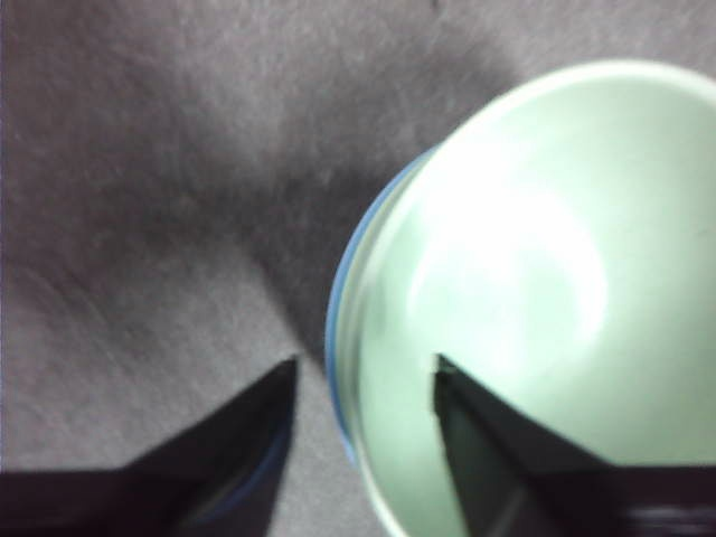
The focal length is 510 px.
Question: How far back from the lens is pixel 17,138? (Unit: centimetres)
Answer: Somewhere near 17.0 cm.

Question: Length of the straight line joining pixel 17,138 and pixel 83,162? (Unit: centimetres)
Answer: Roughly 2.1 cm.

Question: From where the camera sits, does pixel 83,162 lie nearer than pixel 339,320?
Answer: No.

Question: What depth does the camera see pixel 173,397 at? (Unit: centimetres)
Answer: That's 18.3 cm.

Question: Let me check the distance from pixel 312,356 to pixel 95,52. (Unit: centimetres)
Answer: I get 13.3 cm.

